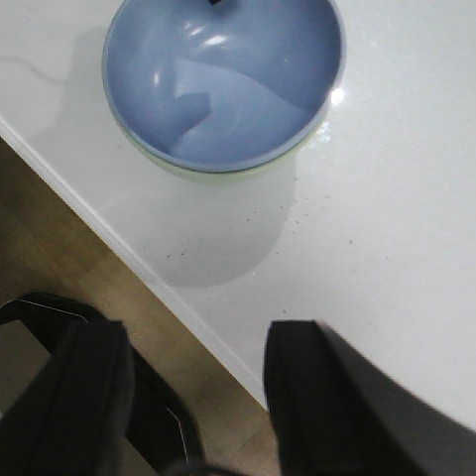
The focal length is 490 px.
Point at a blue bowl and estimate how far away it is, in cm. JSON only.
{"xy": [221, 84], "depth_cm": 33.1}
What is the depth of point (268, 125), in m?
0.316
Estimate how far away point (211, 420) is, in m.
1.025
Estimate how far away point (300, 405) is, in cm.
8.3
